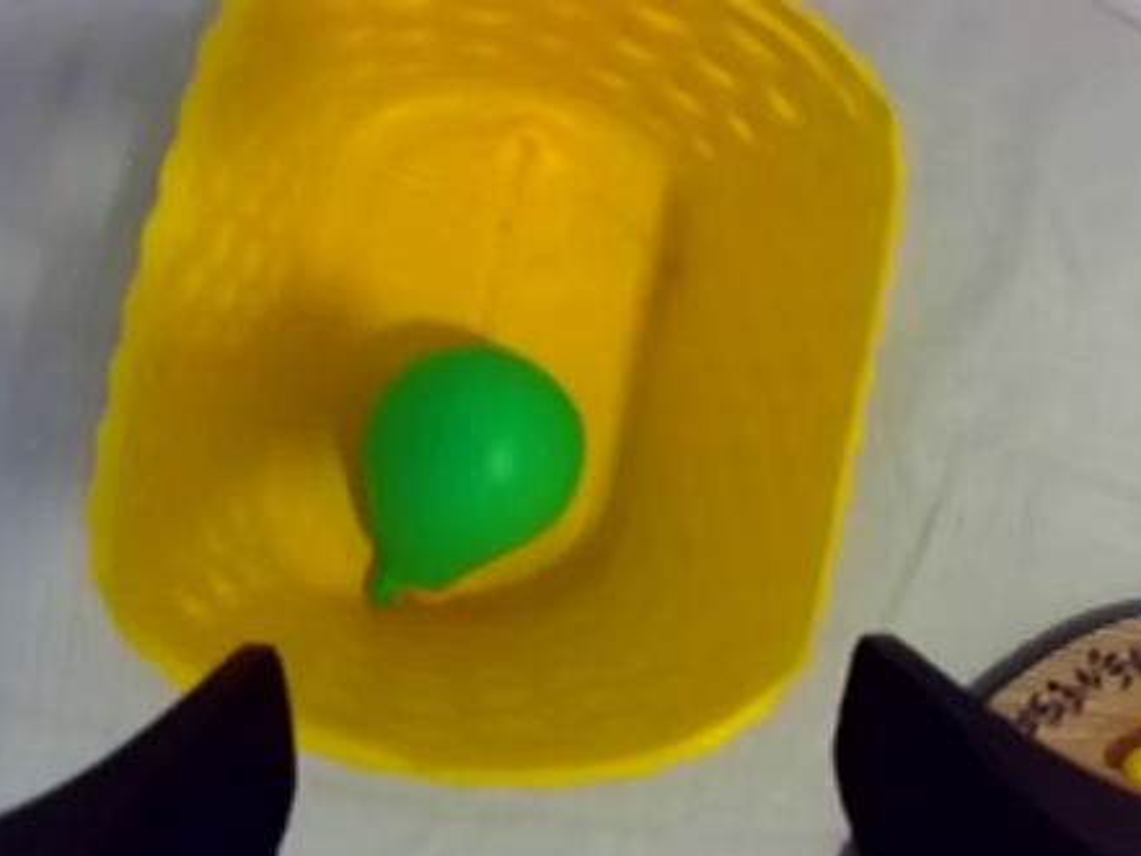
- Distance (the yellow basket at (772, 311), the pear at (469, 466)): 0.10m
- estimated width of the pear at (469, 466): 0.07m
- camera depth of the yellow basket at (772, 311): 0.30m
